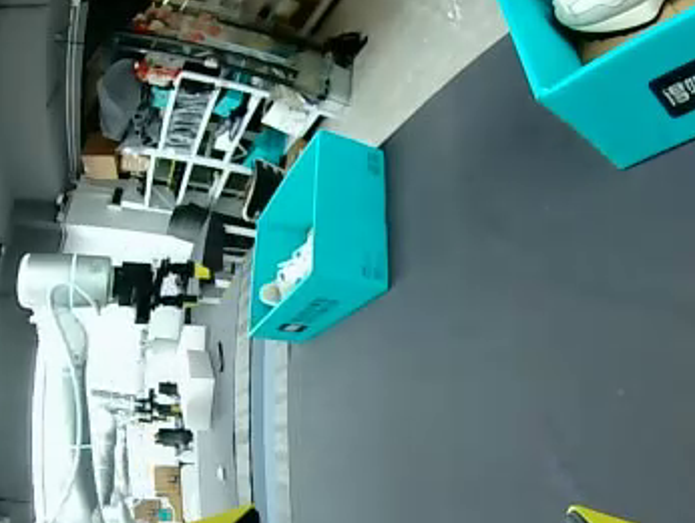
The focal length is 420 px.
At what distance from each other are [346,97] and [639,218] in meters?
3.280

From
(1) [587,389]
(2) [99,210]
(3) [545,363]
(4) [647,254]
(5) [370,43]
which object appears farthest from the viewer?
(2) [99,210]

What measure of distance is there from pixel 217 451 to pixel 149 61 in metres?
2.931

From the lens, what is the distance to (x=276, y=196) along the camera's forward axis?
0.950 m

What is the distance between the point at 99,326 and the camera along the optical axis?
4.210 m

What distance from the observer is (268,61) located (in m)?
3.157

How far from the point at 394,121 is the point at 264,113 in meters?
1.645

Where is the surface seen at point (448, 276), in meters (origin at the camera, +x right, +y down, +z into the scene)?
(0.137, 0.019, 0.564)

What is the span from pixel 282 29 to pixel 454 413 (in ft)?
13.296

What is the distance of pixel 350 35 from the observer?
348.9cm

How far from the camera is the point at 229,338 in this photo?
1819 millimetres

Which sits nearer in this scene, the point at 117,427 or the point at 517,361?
the point at 517,361

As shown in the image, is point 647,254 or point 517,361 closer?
point 647,254

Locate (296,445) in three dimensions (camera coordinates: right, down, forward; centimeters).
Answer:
(-13.2, 42.9, 93.3)

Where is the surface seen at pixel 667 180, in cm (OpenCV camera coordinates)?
(28.6, -9.5, 30.6)

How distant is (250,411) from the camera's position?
137.9 cm

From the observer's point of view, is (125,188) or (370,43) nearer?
(370,43)

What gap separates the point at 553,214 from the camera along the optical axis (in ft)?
1.393

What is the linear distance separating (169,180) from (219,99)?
5.695ft

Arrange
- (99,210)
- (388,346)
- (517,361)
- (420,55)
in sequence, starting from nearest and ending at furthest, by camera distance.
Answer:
(517,361) → (388,346) → (420,55) → (99,210)

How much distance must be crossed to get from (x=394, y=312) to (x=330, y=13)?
17.607ft

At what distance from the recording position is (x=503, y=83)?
550mm

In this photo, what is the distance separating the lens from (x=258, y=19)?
4.990 m
